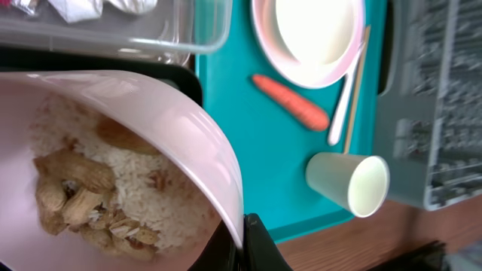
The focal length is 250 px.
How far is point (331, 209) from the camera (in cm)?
39.8
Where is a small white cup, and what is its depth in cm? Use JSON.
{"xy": [349, 177], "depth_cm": 28.5}
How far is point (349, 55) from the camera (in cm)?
34.9
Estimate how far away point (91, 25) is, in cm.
21.1
